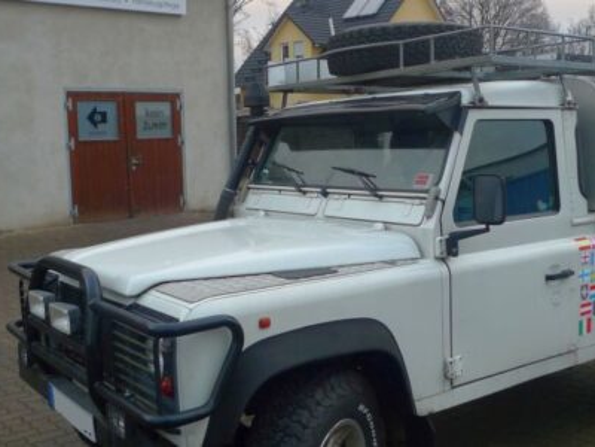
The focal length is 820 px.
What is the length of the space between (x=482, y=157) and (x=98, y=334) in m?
1.95

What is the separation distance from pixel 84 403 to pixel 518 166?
2309mm

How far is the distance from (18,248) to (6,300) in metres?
3.07

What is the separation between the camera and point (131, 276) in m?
3.18

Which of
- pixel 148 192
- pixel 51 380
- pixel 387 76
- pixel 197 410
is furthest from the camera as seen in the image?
pixel 148 192

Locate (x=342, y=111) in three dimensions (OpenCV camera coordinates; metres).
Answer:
(0.23, -0.56, 4.09)

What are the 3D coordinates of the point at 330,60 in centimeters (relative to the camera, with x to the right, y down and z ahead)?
(19, -93, 465)

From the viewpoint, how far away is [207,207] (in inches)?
557

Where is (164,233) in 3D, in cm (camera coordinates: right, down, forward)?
(-69, 5, 419)

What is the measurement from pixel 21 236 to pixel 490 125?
9264 mm

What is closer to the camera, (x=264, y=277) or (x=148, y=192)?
(x=264, y=277)

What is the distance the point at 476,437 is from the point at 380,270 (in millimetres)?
1751

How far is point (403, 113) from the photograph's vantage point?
3.84 m

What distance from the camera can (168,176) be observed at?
1352cm

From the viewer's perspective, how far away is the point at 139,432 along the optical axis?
2.93 meters

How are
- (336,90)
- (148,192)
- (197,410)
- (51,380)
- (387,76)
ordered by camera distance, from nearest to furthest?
(197,410)
(51,380)
(387,76)
(336,90)
(148,192)

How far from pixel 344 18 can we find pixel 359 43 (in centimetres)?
2661

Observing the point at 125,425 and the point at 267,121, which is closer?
the point at 125,425

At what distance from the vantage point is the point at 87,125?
490 inches

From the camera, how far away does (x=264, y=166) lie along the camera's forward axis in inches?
187

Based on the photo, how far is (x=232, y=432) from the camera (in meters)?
2.87

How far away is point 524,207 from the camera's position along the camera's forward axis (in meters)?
4.02

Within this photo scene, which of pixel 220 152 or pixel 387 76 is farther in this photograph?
pixel 220 152
